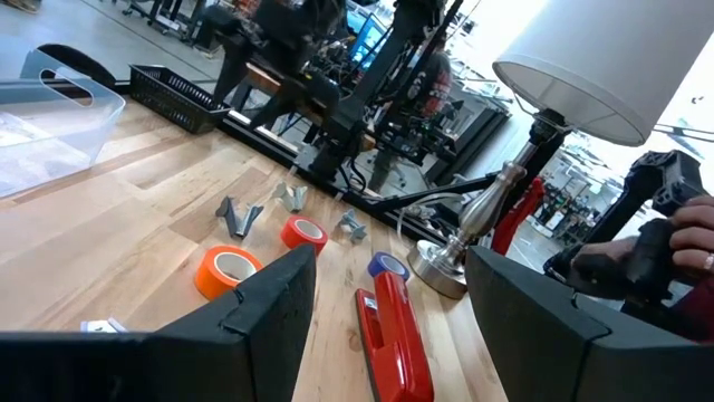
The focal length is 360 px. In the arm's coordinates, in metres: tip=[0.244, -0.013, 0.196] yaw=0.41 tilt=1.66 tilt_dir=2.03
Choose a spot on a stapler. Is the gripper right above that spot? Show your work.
Stapler: pixel (393, 334)
Going straight down, the gripper lands: below the picture
Offset right in the picture ≈ 0.113 m
Offset up in the picture ≈ 0.230 m
Picture right, in the arm's axes = (cos(yaw), sin(yaw)) = (cos(0.41), sin(0.41)) = (0.917, 0.399)
Picture up, in the arm's axes = (-sin(yaw), cos(yaw)) = (-0.399, 0.917)
Move = offset right × picture right + offset up × picture up = 0.113 × (0.917, 0.399) + 0.230 × (-0.399, 0.917) = (0.012, 0.256) m
New position = tip + move = (0.244, -0.013) + (0.012, 0.256) = (0.256, 0.243) m
Length of the move = √(0.012² + 0.256²) = 0.256 m
Lined up (within 0.02 m)? 0.256 ≥ 0.02, so no
